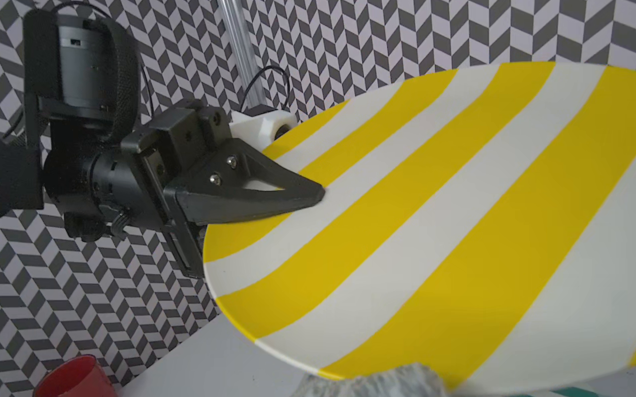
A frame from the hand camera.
For this image, determine the depth of point column 543, row 216. Roughly is fine. Maybe 13 centimeters.
depth of point column 572, row 91
Roughly is fine. About 18 centimeters.
How far is point column 572, row 91 to point column 281, row 64? Roughly is fine. roughly 58 centimeters
